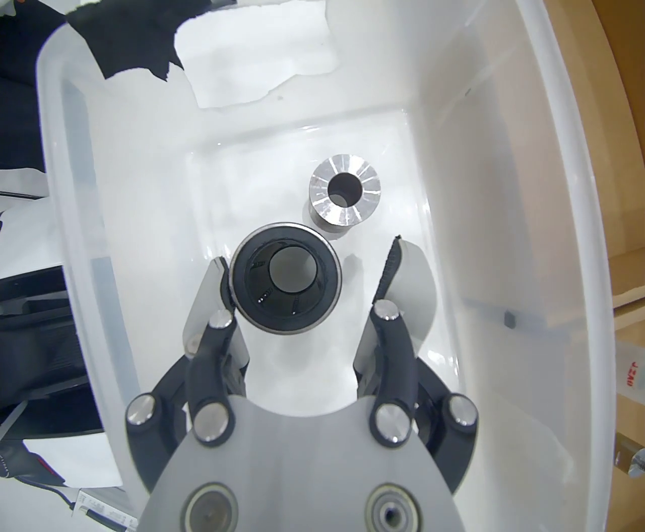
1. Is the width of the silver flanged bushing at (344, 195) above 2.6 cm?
Yes.
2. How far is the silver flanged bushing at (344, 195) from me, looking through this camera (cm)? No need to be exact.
13
